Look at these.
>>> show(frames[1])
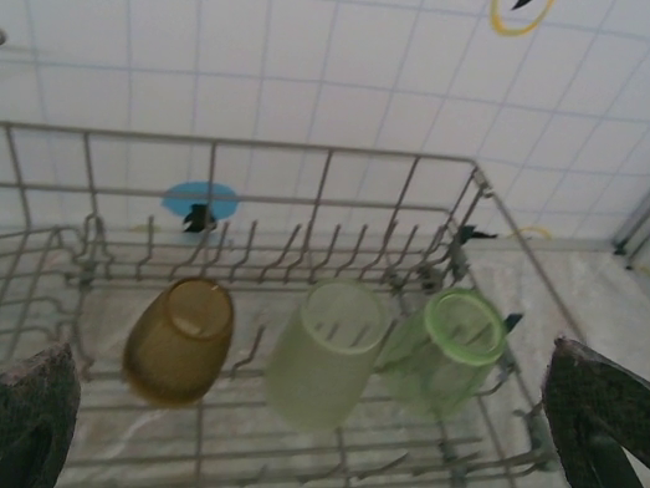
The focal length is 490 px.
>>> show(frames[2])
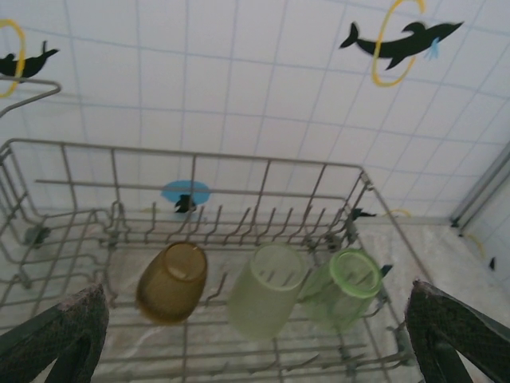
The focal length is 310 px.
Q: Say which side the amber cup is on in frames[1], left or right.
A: left
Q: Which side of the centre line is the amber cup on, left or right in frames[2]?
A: left
